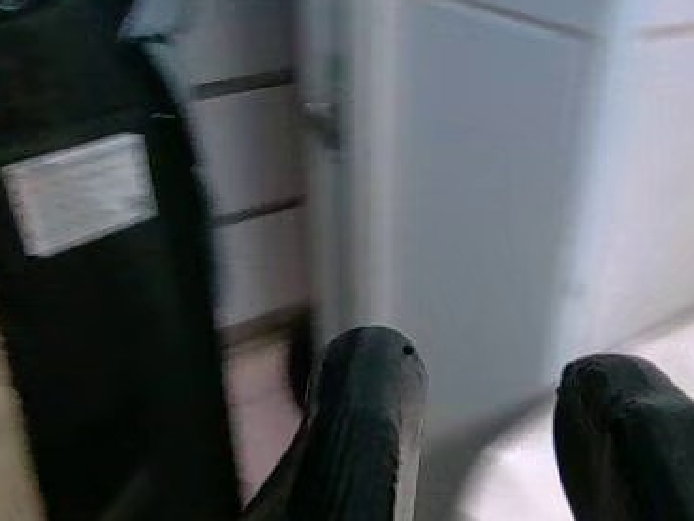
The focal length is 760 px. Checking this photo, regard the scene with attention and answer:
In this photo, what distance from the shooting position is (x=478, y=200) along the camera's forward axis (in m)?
0.321

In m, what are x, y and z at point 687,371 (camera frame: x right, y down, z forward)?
(0.150, 0.049, 0.316)

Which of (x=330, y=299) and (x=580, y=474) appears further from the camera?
(x=330, y=299)

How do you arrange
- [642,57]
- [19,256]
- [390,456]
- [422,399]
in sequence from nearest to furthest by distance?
[390,456] < [422,399] < [642,57] < [19,256]

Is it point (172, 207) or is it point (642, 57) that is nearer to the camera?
point (642, 57)

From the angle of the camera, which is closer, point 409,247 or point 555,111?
point 555,111

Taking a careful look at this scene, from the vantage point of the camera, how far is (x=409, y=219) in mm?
365

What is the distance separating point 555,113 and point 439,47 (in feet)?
0.211

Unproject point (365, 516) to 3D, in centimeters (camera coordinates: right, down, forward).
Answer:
(0.2, 2.2, 6.3)

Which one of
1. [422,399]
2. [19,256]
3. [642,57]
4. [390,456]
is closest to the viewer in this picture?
[390,456]

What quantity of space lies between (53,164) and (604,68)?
9.65 inches

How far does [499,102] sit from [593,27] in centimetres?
5.3

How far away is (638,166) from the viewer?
0.294 meters

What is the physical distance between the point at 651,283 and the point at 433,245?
4.11 inches

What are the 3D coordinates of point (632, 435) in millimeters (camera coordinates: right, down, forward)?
(29, 17, 72)

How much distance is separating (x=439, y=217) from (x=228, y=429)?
252mm

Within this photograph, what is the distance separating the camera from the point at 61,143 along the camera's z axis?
36.2cm

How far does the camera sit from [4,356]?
0.373 m

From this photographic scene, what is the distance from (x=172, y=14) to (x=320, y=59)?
84mm

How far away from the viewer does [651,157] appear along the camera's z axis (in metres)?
0.296

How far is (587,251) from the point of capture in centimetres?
30.1

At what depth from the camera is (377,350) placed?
9.2 centimetres

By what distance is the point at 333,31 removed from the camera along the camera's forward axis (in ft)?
1.168
